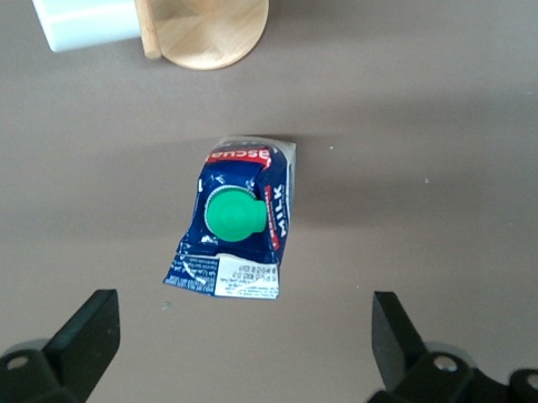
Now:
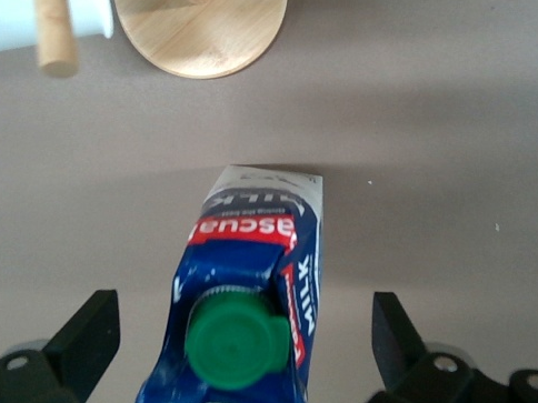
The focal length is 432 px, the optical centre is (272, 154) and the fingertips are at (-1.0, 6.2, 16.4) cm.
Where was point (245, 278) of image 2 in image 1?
[239, 183]
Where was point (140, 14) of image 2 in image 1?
[159, 22]
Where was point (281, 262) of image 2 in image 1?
[261, 175]
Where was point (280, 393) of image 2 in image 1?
[262, 248]
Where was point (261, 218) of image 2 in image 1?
[249, 150]
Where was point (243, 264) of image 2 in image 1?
[238, 175]
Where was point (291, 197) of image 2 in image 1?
[269, 145]
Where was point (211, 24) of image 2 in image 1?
[212, 29]
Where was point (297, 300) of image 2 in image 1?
[273, 211]
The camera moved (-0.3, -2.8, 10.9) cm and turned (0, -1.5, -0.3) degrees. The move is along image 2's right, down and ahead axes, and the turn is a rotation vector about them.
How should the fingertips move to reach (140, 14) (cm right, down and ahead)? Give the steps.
Match in image 1: (159, 22)
Lens distortion: small
Without the rotation = (159, 22) rotated by (0, 1.5, 0.3) degrees = (172, 22)
Disparity in x = 172 - 140 = 32 px
Pixels from centre = 172 - 272 = -100 px
Depth = (focal length × move right - pixels from centre × move ahead) / disparity = (432 × (-0.3) - (-100) × 10.9) / 32 = (-129.6 - (-1090)) / 32 = 960.4 / 32 = 30.0 cm
Right of the camera = (x - centre x) × depth / focal length = (140 - 272) × 30.0 / 432 = -9.2 cm
Down from the camera = (y - centre y) × depth / focal length = (14 - 154) × 30.0 / 432 = -9.7 cm
Offset = (right, down, depth) - fingertips = (-9.2, -9.7, 30.0) - (-1.0, 6.2, 16.4) = (-8.2, -15.9, 13.6) cm
Would closing now pinch that exact spot? no
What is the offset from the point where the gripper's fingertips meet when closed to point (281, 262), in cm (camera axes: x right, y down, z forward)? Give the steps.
Match in image 1: (261, 175)
Lens distortion: small
Without the rotation = (261, 175) rotated by (0, 1.5, 0.3) degrees = (272, 175)
Disparity in y = 175 - 262 = -87 px
Pixels from centre = 175 - 154 = 21 px
Depth = (focal length × move down - pixels from centre × move ahead) / disparity = (432 × (-2.8) - 21 × 10.9) / (-87) = (-1209.6 - 228.9) / (-87) = -1438.5 / (-87) = 16.5 cm
Right of the camera = (x - centre x) × depth / focal length = (281 - 272) × 16.5 / 432 = 0.3 cm
Down from the camera = (y - centre y) × depth / focal length = (262 - 154) × 16.5 / 432 = 4.1 cm
Offset = (right, down, depth) - fingertips = (0.3, 4.1, 16.5) - (-1.0, 6.2, 16.4) = (1.3, -2.1, 0.1) cm
Would closing now pinch that exact spot? no
